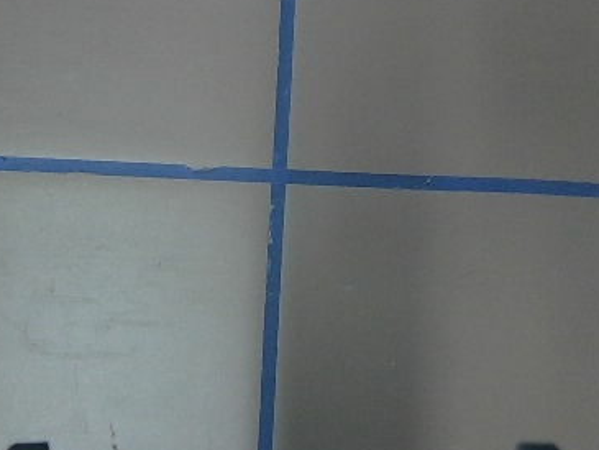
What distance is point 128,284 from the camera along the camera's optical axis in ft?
1.70

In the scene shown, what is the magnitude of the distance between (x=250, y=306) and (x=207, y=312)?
0.097 feet

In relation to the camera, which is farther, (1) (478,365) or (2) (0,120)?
(1) (478,365)

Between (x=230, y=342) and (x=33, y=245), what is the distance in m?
0.15

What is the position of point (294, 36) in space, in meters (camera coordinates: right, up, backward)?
(-0.003, 0.129, -0.519)

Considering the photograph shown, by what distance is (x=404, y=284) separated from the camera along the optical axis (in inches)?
21.00

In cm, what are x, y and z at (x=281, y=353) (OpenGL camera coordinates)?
(-1.3, -8.8, -52.8)

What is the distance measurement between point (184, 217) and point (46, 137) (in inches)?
4.33

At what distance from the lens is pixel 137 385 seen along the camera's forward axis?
0.52 metres

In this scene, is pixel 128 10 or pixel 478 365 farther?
pixel 478 365

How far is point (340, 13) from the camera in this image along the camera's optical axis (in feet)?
1.71

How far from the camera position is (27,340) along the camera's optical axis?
0.51 metres

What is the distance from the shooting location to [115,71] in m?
0.51

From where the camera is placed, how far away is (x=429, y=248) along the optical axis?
534 millimetres

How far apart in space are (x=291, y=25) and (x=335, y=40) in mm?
32

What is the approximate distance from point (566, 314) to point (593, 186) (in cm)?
8.9

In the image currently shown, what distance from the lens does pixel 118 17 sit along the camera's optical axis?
1.665ft

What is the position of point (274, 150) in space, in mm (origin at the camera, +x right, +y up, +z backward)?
(-17, 51, -521)

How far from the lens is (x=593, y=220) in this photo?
54.3 centimetres

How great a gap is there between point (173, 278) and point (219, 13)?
7.26 inches
